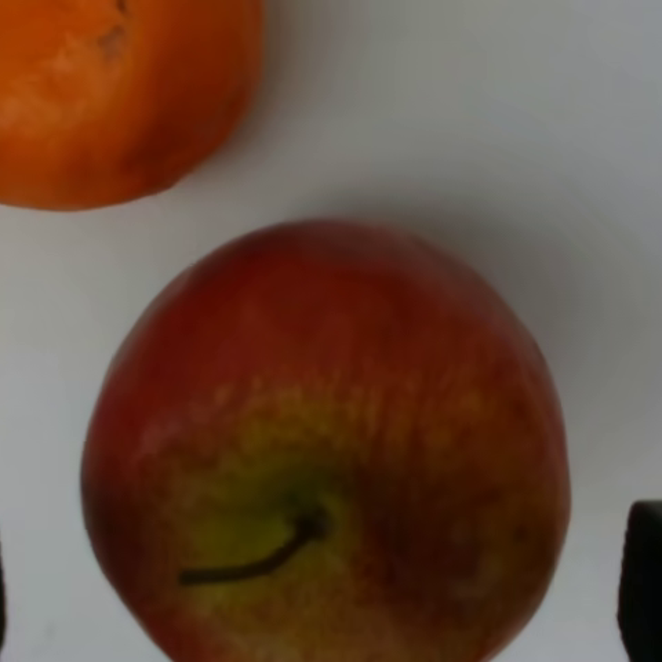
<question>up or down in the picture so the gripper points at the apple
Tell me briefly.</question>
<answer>Shift up.</answer>
